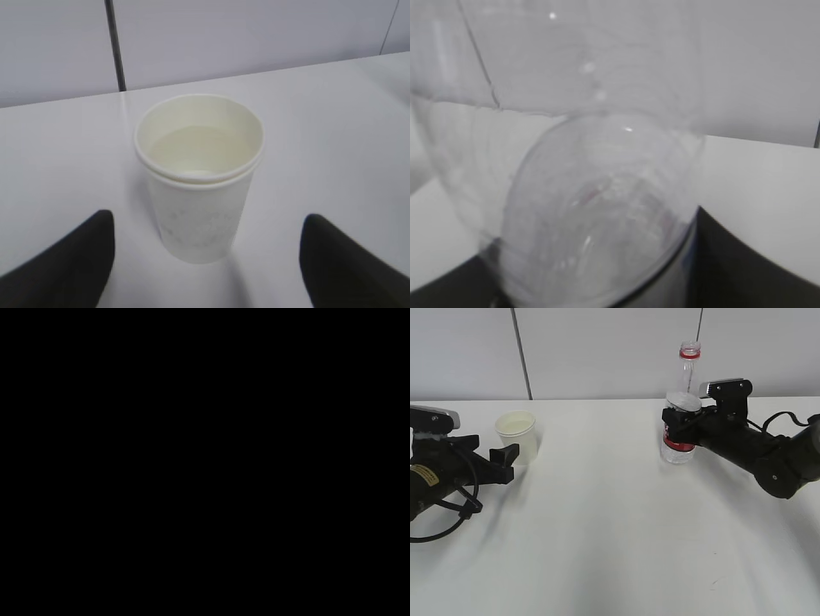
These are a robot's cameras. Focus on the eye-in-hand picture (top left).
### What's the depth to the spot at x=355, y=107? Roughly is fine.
approximately 35 cm

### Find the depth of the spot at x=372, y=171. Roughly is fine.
approximately 27 cm

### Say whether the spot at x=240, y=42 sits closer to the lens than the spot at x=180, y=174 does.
no

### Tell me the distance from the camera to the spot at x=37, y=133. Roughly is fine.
approximately 30 cm

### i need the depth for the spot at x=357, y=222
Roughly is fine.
approximately 23 cm

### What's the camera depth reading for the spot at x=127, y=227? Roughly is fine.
approximately 22 cm

